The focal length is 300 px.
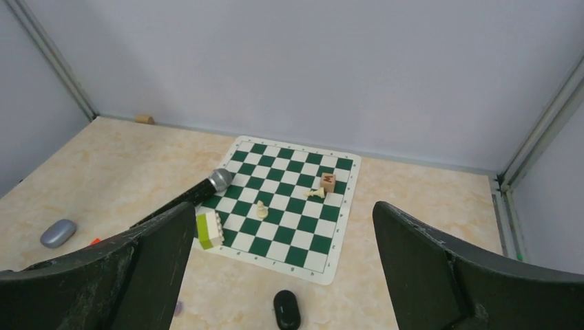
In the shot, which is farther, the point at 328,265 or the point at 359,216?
the point at 359,216

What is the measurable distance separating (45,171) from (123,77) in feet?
1.05

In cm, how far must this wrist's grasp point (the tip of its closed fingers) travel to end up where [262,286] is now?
42.8

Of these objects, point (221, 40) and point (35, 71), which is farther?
point (35, 71)

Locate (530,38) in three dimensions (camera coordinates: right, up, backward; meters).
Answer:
(0.394, 0.213, -0.486)

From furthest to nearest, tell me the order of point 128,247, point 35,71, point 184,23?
point 35,71 > point 184,23 > point 128,247

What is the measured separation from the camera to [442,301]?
3.26 inches

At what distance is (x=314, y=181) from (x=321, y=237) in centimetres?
14.6

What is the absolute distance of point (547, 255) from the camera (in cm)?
51.9

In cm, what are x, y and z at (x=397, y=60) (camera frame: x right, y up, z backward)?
(20.4, 20.7, -57.3)

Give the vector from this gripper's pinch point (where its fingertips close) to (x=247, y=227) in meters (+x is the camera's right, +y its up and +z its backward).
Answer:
(-0.088, -0.105, -0.465)

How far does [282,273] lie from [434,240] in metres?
0.49

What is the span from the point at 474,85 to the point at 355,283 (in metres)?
0.43

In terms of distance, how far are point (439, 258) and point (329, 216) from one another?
541mm

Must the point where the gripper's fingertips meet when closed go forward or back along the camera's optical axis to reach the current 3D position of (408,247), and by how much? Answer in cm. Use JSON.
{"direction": "back", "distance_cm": 4.3}

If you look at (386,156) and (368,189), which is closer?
(368,189)

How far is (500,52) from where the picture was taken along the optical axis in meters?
0.51

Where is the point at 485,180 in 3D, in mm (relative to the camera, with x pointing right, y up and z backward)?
(433, -30, -660)

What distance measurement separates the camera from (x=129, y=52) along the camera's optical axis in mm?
752

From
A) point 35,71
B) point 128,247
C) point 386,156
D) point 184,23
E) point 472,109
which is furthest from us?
point 35,71

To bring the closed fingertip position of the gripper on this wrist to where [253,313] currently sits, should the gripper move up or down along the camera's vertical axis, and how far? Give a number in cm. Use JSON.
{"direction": "down", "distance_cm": 22.7}

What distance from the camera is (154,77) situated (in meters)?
0.79

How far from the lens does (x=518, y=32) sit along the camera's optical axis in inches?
19.07

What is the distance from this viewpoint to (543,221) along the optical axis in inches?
21.45

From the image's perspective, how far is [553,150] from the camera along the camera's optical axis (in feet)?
1.80

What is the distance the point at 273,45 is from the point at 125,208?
1.604 feet

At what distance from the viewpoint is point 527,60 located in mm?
510
